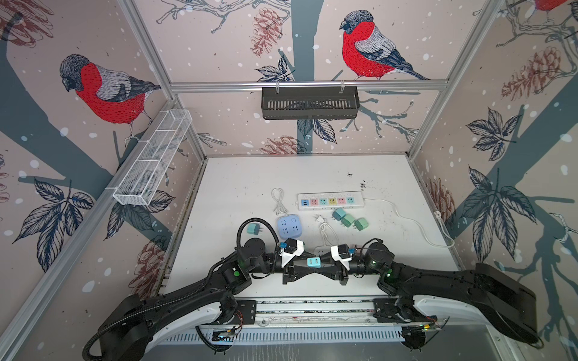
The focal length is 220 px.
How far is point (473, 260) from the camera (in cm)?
83.8
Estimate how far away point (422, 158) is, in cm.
118.3
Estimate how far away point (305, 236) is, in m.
0.929
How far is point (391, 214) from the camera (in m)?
0.991
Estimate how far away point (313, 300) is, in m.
0.781
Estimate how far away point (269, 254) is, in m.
0.649
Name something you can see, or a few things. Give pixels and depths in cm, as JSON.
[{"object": "white multicolour power strip", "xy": [331, 201], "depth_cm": 100.6}, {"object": "dark teal charger plug", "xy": [339, 213], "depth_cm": 96.9}, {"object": "white cable of blue cube", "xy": [277, 193], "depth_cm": 106.5}, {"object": "aluminium front rail", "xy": [295, 313], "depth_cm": 76.1}]
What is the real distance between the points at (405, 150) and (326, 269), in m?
0.922
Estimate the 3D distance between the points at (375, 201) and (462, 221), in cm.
33.9
